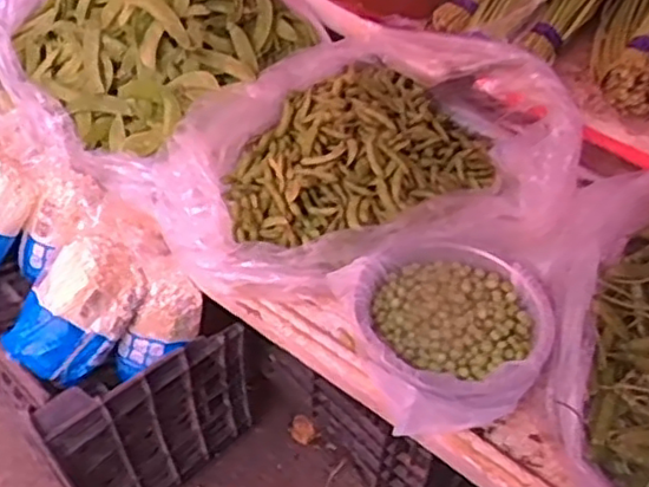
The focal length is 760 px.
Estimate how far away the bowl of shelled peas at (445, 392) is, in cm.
74.5
